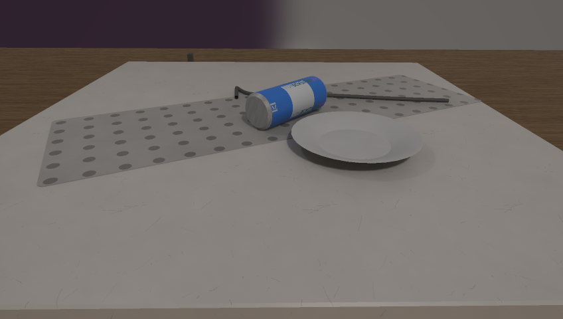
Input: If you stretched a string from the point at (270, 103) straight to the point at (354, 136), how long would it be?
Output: Approx. 12cm.
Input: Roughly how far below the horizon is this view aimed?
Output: Approx. 27°.
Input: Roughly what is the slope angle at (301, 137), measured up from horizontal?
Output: Approx. 21°.
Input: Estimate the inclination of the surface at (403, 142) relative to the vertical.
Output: Approx. 68°.
